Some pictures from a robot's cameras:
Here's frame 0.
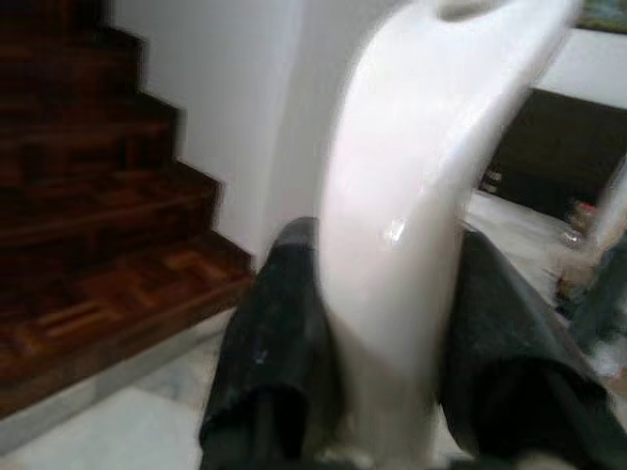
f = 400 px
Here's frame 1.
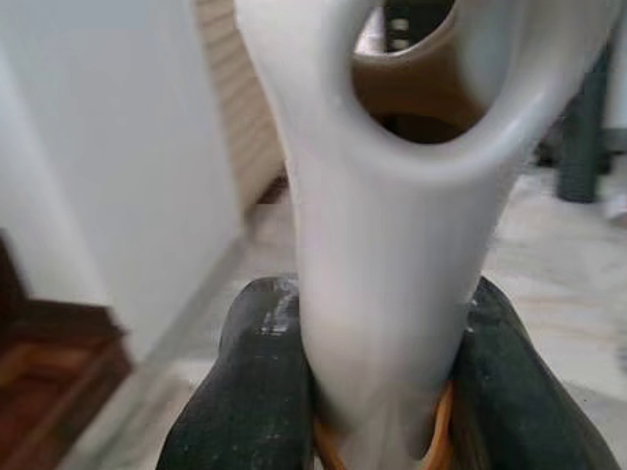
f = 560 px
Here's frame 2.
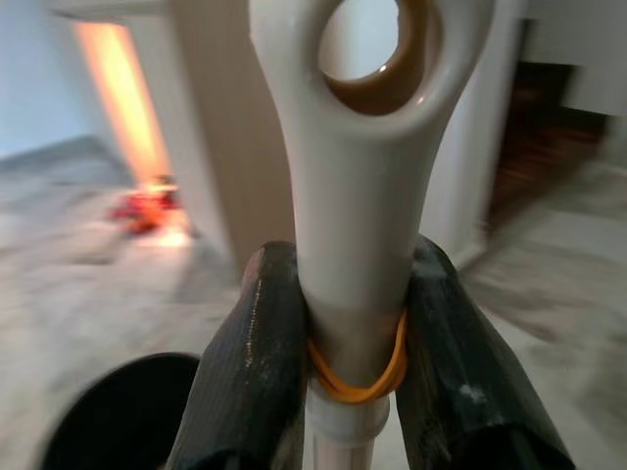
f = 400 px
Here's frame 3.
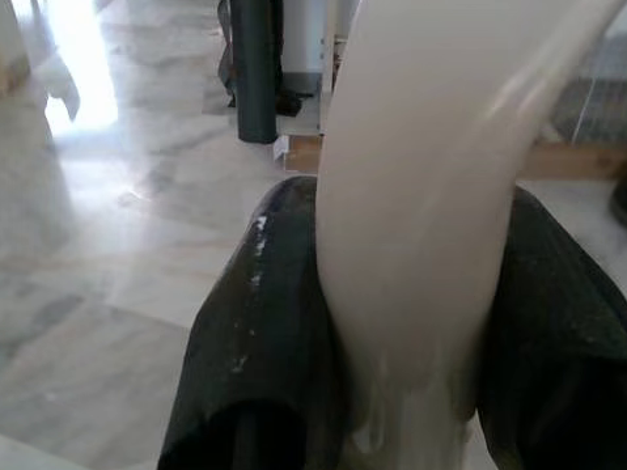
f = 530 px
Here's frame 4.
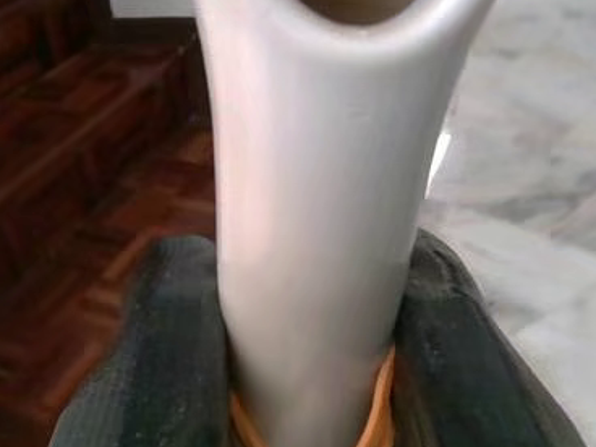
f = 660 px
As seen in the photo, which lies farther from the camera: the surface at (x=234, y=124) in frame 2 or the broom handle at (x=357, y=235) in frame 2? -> surface at (x=234, y=124) in frame 2
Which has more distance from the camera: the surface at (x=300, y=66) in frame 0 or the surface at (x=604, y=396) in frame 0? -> surface at (x=300, y=66) in frame 0
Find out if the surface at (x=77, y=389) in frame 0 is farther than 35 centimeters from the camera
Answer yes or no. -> Yes
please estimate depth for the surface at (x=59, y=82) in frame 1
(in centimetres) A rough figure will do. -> 96
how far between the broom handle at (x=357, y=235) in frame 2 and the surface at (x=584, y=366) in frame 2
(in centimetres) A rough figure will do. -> 112
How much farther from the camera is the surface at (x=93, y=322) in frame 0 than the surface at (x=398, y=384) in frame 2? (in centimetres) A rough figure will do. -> 81
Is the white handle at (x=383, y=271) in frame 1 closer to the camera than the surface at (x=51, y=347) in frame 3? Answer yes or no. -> Yes
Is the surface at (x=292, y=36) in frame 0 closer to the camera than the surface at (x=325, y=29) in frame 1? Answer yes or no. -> No
